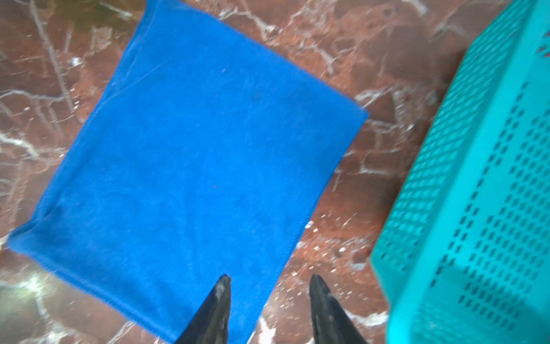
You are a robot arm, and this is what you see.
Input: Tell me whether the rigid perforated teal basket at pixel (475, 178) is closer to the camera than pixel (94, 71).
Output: yes
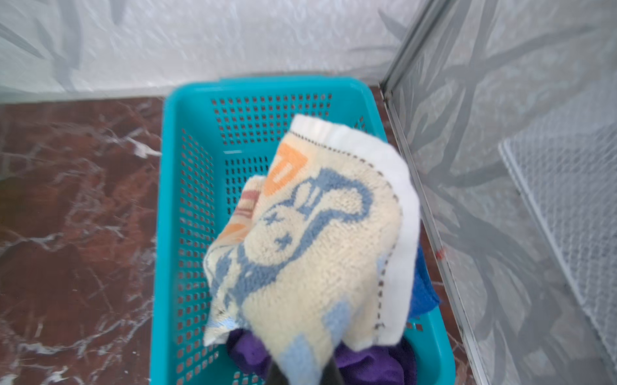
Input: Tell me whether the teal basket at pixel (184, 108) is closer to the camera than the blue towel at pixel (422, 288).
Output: no
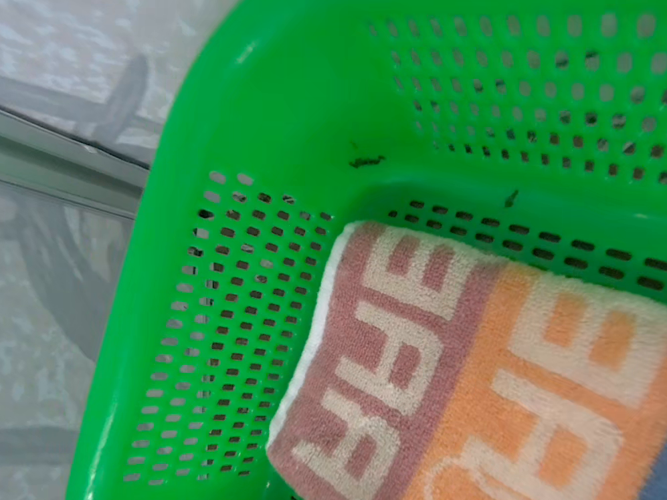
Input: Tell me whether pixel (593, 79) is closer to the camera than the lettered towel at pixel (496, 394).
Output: yes
